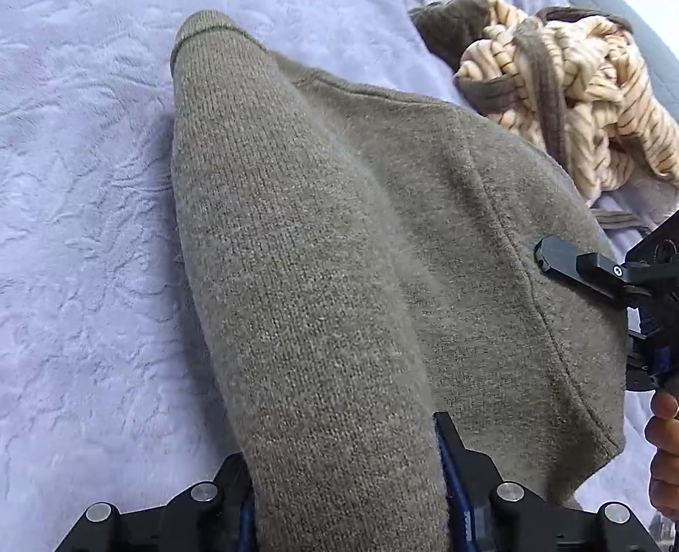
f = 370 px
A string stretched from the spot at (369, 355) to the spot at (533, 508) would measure 5 centimetres.
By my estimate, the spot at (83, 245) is 12 centimetres from the camera.
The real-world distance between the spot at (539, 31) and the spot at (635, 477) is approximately 65 centimetres.
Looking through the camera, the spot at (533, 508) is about 6 centimetres away.
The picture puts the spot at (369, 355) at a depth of 9 centimetres.
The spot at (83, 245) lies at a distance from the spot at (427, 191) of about 15 centimetres.
